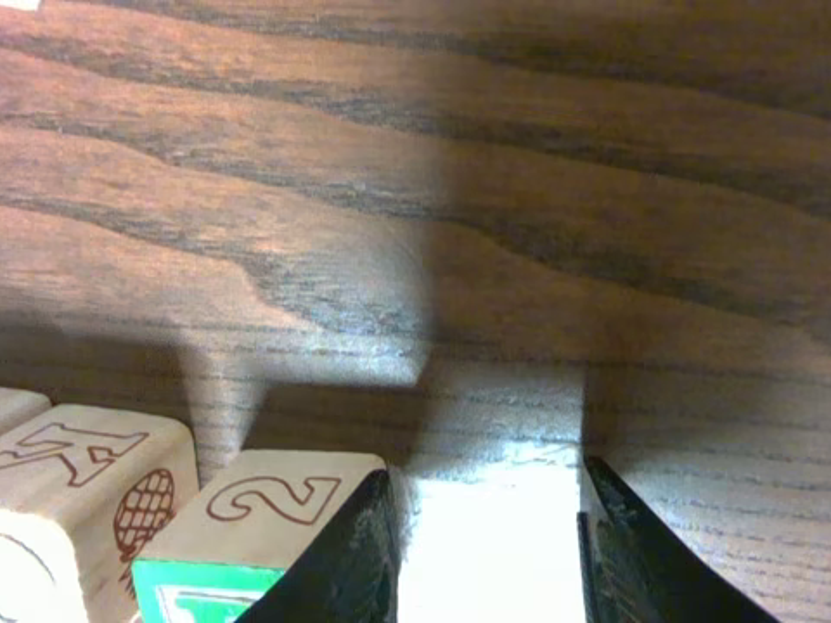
Does the wooden cube seen at x=52, y=502 lie left or right of the jaws? left
State the up/down offset of the wooden cube seen at x=52, y=502 from the gripper's pointing line in the gripper frame. No need to be exact. 1 centimeter up
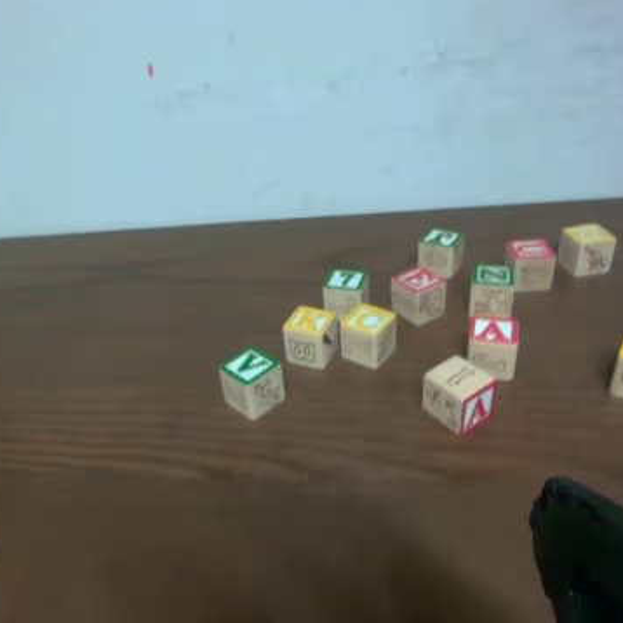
Does the wooden cube seen at x=458, y=387 lie left or right of the jaws? right
